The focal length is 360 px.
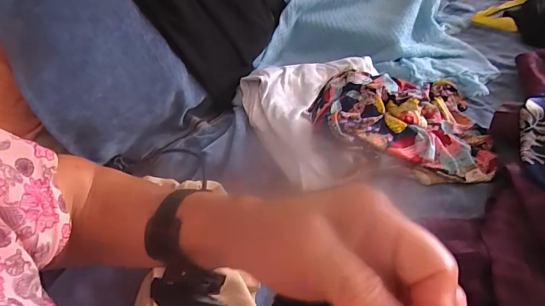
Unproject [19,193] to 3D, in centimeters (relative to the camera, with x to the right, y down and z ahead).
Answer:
(-16.4, 2.6, 23.1)

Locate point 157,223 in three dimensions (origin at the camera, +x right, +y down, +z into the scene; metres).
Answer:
(-0.084, 0.052, 0.260)

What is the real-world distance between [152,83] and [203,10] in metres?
0.14

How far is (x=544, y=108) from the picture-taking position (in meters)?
0.46

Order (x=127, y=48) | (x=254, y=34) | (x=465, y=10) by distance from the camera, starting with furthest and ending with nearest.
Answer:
(x=465, y=10), (x=254, y=34), (x=127, y=48)

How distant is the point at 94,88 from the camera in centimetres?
46.2

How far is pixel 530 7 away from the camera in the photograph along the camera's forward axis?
0.69 metres

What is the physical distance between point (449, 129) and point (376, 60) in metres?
0.18

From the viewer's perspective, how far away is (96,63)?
0.46 m

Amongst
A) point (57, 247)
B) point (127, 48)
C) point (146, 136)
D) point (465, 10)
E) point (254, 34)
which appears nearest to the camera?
point (57, 247)

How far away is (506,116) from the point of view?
47.5 cm

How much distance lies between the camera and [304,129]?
0.50 meters

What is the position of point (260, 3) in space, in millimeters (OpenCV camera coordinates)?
(-20, -256, 611)

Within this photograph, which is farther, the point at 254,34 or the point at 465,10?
the point at 465,10

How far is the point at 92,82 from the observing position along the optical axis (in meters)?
0.46

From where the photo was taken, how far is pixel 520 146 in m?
0.43

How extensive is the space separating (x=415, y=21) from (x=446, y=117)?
241mm

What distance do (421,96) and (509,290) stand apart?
0.30m

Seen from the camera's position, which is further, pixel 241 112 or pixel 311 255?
pixel 241 112

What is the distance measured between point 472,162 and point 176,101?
0.41 m

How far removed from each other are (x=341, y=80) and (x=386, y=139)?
0.427ft

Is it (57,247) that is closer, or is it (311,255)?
(311,255)

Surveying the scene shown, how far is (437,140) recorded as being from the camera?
18.64 inches
